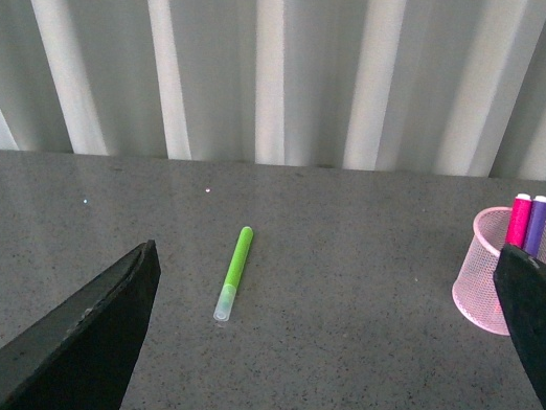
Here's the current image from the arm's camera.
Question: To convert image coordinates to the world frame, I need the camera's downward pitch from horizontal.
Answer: About 36 degrees

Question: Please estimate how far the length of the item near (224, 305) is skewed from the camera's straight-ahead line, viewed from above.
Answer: About 8 degrees

